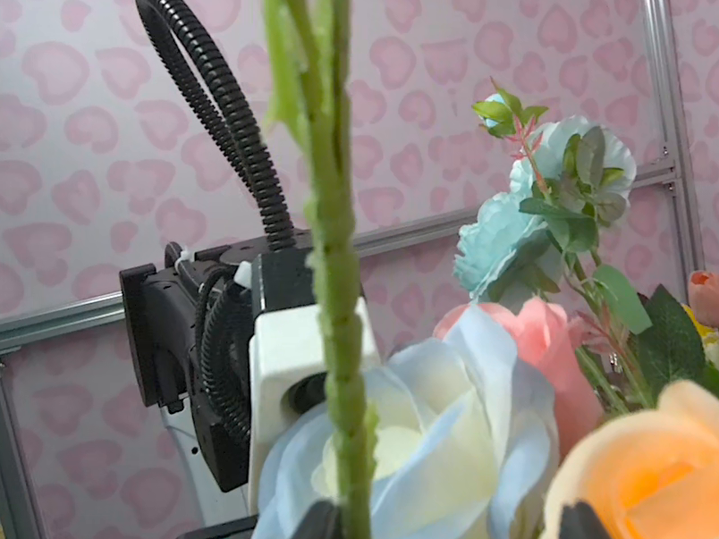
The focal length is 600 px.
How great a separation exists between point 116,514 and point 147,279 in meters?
0.455

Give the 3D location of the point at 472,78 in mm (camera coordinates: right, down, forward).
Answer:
(178, -276, 885)

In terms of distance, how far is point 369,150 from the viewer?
87.0 cm

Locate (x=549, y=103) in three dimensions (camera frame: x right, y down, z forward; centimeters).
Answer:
(31.0, -25.1, 91.3)

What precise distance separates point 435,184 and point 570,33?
12.84 inches

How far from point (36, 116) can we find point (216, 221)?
0.239 meters

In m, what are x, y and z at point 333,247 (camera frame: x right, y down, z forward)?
(-0.003, -0.003, 0.084)

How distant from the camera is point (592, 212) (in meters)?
0.323

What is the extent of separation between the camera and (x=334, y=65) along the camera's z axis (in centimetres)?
8.5

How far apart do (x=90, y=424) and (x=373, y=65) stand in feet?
1.879

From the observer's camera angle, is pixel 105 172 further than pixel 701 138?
No

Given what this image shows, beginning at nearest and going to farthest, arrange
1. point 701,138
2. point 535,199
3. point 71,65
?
1. point 535,199
2. point 71,65
3. point 701,138

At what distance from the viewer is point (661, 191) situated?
3.174 ft

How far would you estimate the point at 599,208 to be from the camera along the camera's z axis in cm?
33.7

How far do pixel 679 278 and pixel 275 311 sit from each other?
3.336 feet

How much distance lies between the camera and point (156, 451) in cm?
86.1

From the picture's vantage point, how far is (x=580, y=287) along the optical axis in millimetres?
318

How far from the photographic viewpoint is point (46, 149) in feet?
2.585

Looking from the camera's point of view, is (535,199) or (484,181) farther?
(484,181)

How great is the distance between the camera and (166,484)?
2.849 ft

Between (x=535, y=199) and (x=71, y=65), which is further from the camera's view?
(x=71, y=65)

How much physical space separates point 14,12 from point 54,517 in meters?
0.576

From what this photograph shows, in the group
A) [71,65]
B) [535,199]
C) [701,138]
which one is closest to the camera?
[535,199]
